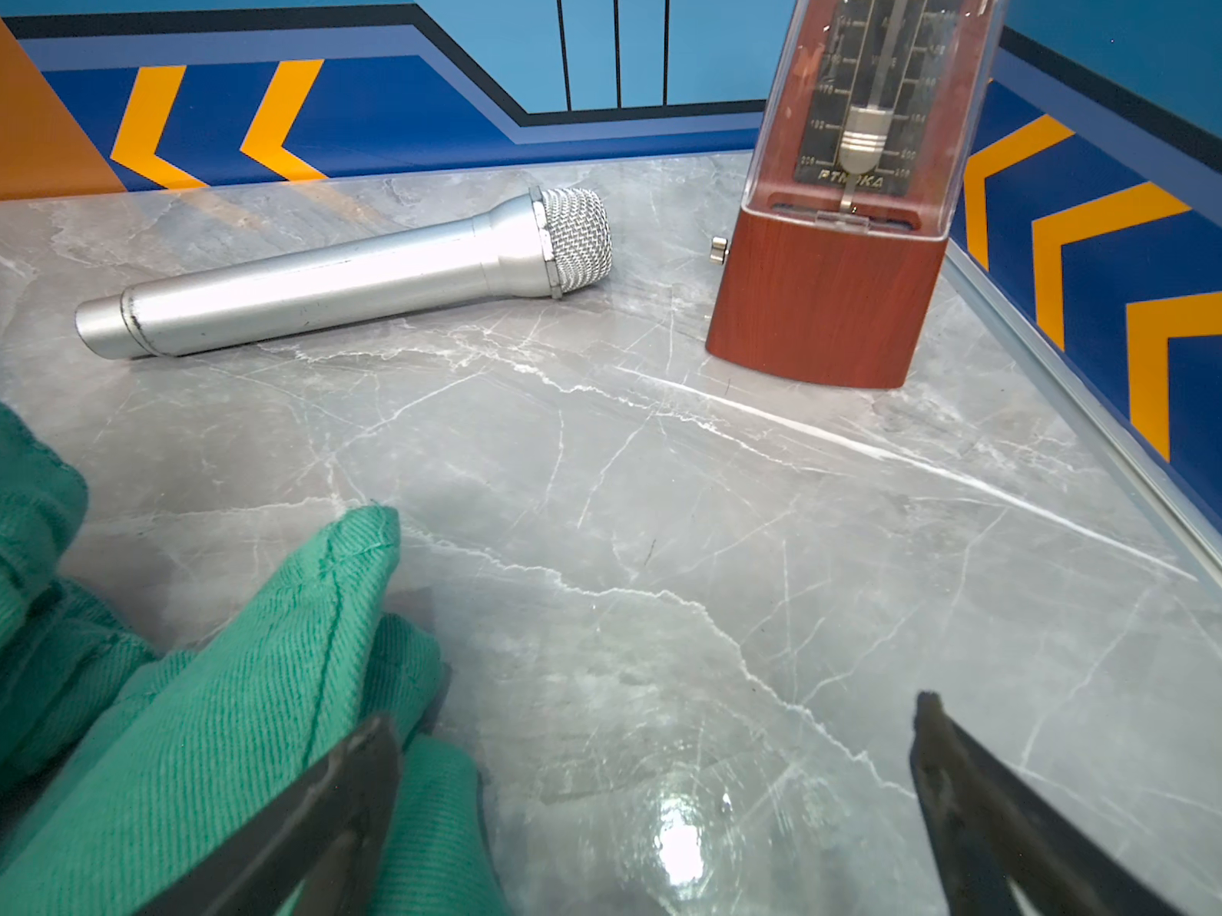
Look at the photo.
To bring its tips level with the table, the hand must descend 6 centimetres.
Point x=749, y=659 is 0 centimetres above the table.
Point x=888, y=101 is 10 centimetres above the table.
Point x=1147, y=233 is 3 centimetres above the table.
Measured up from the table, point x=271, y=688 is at 4 centimetres.
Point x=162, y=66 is 5 centimetres above the table.
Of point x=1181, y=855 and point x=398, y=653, point x=1181, y=855 is lower.
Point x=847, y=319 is 3 centimetres above the table.
